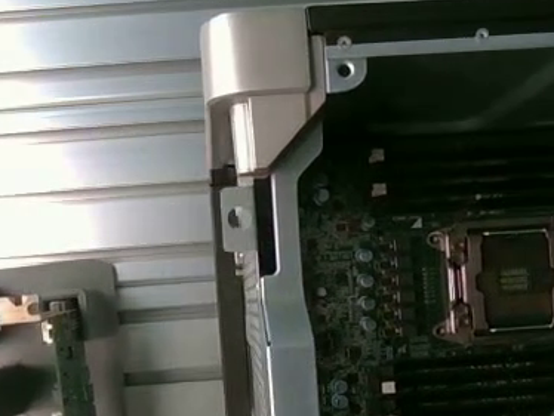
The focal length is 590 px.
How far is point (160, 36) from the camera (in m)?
0.371
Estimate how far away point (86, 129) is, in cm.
37.2
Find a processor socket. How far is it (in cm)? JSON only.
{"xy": [513, 271], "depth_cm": 35.3}
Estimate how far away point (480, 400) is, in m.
0.353
